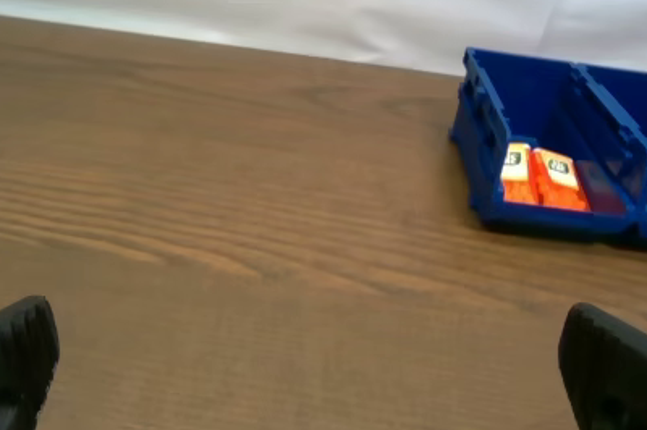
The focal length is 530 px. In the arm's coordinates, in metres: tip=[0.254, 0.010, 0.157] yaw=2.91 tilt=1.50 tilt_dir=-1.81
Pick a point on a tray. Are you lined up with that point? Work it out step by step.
Tray: at (552, 219)
Spot straight below the gripper: below the image
Gap right in the image: about 0.182 m
Gap up in the image: about 0.234 m
Image right, in the arm's axes = (cos(yaw), sin(yaw)) = (cos(2.91), sin(2.91)) = (-0.973, 0.230)
Image up, in the arm's axes = (-sin(yaw), cos(yaw)) = (-0.230, -0.973)
Move = gap right * image right + gap up * image up = 0.182 * (-0.973, 0.230) + 0.234 * (-0.230, -0.973) = (-0.231, -0.186) m
Goal = tip + move = (0.254, 0.010) + (-0.231, -0.186) = (0.023, -0.176) m
Distance to move = sqrt((-0.231)^2 + (-0.186)^2) = 0.297 m
Lined up (within 0.02 m)? 0.297 >= 0.02, so no
